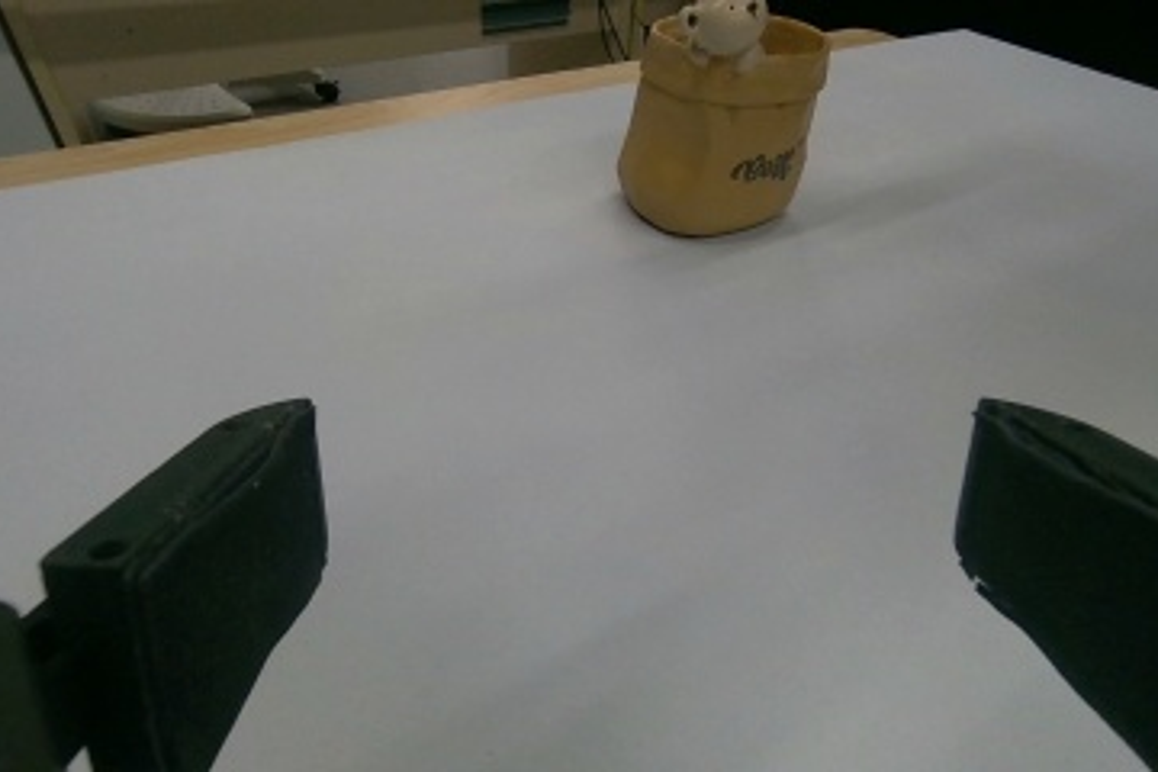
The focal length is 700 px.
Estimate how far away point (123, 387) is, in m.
0.23
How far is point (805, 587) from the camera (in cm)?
18.2
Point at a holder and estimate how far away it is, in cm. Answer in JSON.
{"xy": [722, 136], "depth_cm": 28.3}
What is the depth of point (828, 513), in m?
0.20
